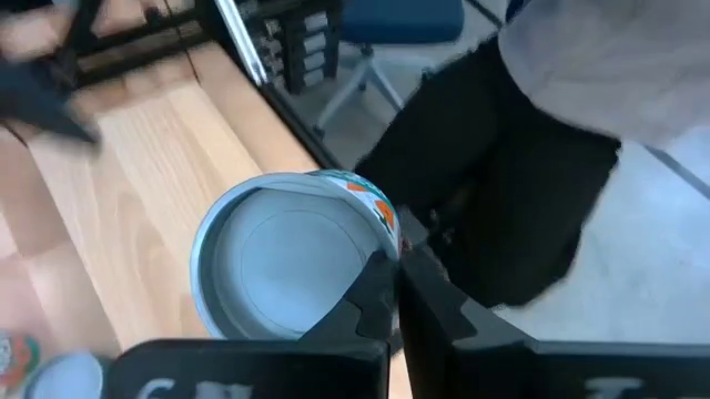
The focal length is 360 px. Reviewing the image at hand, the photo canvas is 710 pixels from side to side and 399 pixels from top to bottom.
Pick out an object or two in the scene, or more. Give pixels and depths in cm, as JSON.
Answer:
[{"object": "can", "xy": [284, 273], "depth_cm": 12.2}]

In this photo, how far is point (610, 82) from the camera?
597 mm

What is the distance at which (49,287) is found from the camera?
0.372m

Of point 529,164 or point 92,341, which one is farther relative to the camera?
point 529,164

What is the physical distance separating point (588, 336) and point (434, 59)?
137.4 centimetres

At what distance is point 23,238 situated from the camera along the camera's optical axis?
0.391 meters

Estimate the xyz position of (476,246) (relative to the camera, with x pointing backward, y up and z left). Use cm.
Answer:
(-64.2, -7.9, -21.2)

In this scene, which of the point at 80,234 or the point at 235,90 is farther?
the point at 235,90

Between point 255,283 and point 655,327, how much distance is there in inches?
66.97

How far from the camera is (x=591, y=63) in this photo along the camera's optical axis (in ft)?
1.942

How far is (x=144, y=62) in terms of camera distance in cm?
51.4

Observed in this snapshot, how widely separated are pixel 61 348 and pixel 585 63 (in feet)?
2.661

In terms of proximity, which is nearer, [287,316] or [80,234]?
[287,316]

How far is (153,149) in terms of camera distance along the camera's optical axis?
0.412m

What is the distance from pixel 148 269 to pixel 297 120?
27.3 centimetres

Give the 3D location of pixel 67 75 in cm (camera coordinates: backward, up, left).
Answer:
(-46.0, 16.5, 37.7)

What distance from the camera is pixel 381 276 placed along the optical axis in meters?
0.086

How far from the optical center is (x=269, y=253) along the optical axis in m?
0.122
